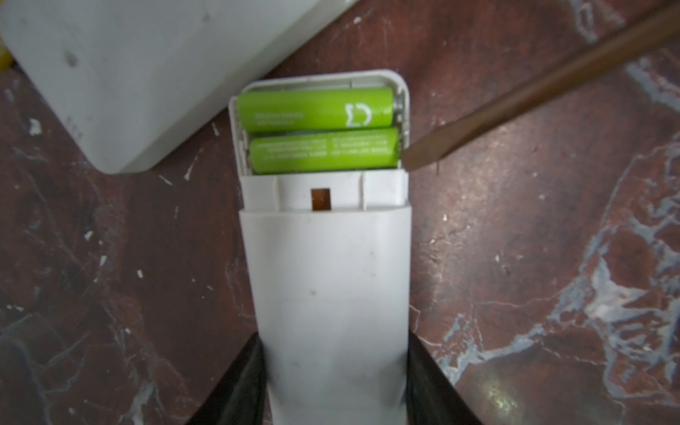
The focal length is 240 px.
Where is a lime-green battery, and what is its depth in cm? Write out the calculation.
Pixel: (357, 149)
Edges: (249, 155), (398, 147)
Apparent size = sqrt((398 - 249)^2 + (155 - 147)^2) = 149 px
Physical size: about 4.3 cm
Distance from the camera = focal length * physical size / apparent size = 240 * 4.3 / 149 = 6.9 cm
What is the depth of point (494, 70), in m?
0.072
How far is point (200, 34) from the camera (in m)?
0.062
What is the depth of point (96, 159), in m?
0.075
